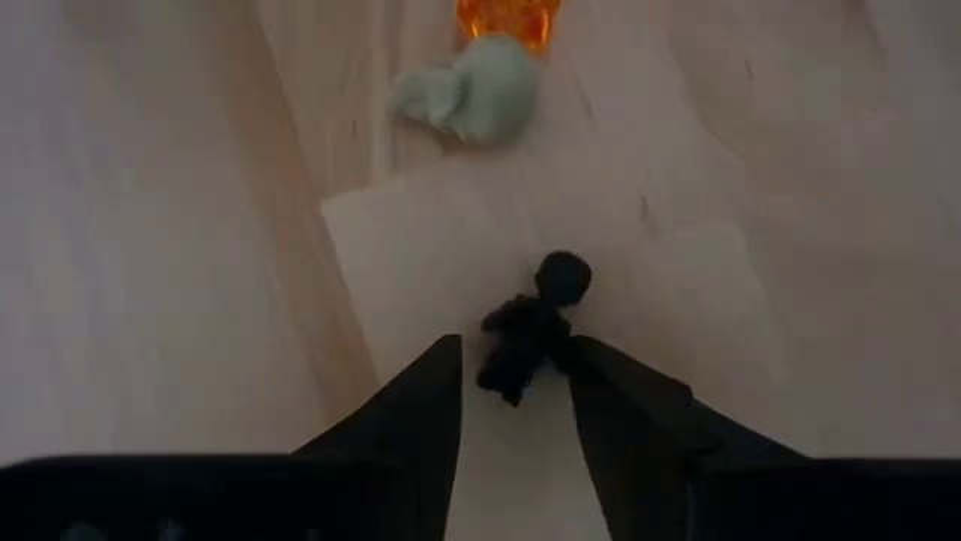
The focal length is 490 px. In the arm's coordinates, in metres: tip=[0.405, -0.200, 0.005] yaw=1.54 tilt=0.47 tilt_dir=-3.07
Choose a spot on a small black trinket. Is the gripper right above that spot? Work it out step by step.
Small black trinket: at (526, 334)
Where the gripper would land: (529, 360)
Offset right in the picture ≈ 0.000 m
Offset up in the picture ≈ 0.005 m
Picture right, in the arm's axes = (cos(yaw), sin(yaw)) = (cos(1.54), sin(1.54)) = (0.031, 1.000)
Picture up, in the arm's axes = (-sin(yaw), cos(yaw)) = (-1.000, 0.031)
Move = offset right × picture right + offset up × picture up = 0.000 × (0.031, 1.000) + 0.005 × (-1.000, 0.031) = (-0.005, 0.000) m
New position = tip + move = (0.405, -0.200) + (-0.005, 0.000) = (0.400, -0.200) m
Distance to move = √((-0.005)² + 0.000²) = 0.005 m
Lined up (within 0.02 m)? 0.005 < 0.02, so yes
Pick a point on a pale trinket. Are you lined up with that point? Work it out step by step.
Pale trinket: at (473, 90)
Where the gripper would land: (529, 360)
Offset right in the picture ≈ -0.012 m
Offset up in the picture ≈ 0.057 m
Picture right, in the arm's axes = (cos(yaw), sin(yaw)) = (cos(1.54), sin(1.54)) = (0.031, 1.000)
Picture up, in the arm's axes = (-sin(yaw), cos(yaw)) = (-1.000, 0.031)
Move = offset right × picture right + offset up × picture up = -0.012 × (0.031, 1.000) + 0.057 × (-1.000, 0.031) = (-0.057, -0.010) m
New position = tip + move = (0.405, -0.200) + (-0.057, -0.010) = (0.348, -0.210) m
Distance to move = √((-0.057)² + (-0.010)²) = 0.058 m
Lined up (within 0.02 m)? 0.058 ≥ 0.02, so no
